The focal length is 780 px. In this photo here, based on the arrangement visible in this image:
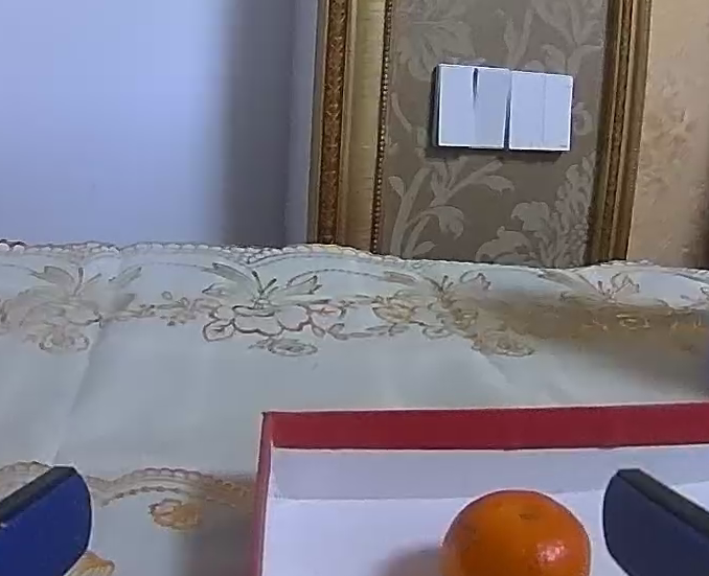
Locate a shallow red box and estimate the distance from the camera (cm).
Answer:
[580, 423], 28.9 cm

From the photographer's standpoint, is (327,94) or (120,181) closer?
(327,94)

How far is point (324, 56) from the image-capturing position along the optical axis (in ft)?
2.525

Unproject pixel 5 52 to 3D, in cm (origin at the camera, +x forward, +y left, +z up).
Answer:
(75.7, 37.7, 25.4)

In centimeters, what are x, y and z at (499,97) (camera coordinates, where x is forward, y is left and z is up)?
(84.7, -16.2, 21.3)

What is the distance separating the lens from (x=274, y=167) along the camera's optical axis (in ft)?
2.922

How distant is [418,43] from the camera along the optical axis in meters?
0.807

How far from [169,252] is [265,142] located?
0.342m

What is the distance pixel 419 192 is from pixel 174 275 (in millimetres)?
405

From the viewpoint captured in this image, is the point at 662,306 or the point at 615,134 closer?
the point at 662,306

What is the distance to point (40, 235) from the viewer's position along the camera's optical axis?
2.719ft

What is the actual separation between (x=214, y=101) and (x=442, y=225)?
29.3 cm

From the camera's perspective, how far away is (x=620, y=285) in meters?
0.562

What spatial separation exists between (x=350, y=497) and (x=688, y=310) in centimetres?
33.7

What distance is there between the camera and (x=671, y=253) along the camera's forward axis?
106.0 cm

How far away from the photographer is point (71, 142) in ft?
2.657

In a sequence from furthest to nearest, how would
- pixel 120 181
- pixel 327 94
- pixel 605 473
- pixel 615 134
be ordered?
pixel 615 134 > pixel 120 181 > pixel 327 94 > pixel 605 473

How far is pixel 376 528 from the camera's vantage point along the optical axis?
266 millimetres
